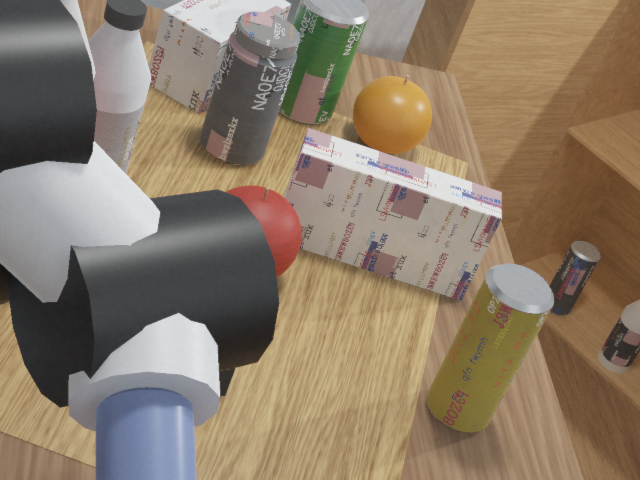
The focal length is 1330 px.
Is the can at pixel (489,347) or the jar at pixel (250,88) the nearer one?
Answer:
The can
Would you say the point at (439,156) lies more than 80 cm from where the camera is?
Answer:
Yes
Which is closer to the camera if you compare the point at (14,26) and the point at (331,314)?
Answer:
The point at (14,26)
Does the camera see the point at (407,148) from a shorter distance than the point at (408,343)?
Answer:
No
